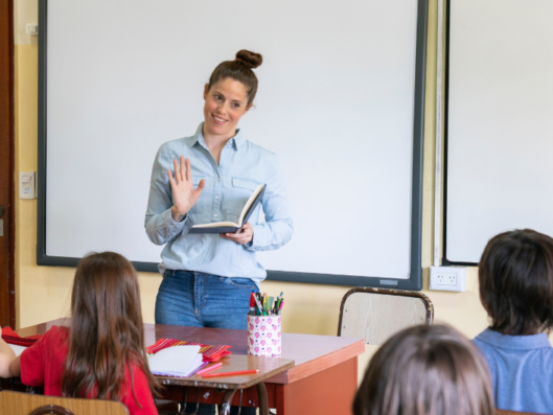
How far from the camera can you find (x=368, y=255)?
3863 millimetres

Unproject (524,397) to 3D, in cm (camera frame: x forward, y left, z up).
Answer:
(194, -50, -39)

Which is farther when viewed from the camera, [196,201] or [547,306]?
[196,201]

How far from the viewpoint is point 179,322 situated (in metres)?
2.93

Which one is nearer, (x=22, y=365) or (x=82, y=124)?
(x=22, y=365)

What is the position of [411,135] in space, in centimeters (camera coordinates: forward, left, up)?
(379, -54, 29)

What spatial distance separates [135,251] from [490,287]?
2.41 m

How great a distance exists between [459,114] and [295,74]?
685mm

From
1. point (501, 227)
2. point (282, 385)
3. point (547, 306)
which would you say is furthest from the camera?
point (501, 227)

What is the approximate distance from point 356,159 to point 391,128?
0.19m

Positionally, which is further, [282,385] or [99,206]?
[99,206]

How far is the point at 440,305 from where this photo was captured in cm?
381

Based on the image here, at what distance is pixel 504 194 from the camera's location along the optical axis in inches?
146

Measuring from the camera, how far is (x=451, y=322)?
12.3 ft

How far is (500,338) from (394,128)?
1956 millimetres

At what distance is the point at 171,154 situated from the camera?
300cm

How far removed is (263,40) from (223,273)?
1.41m

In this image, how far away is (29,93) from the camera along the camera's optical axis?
4240 mm

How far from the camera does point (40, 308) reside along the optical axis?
14.0 ft

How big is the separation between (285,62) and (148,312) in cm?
128

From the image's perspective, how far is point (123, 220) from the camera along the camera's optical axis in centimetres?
412

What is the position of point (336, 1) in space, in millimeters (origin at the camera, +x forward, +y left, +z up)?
(3856, -241, 846)

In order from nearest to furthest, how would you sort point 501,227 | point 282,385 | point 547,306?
point 547,306, point 282,385, point 501,227
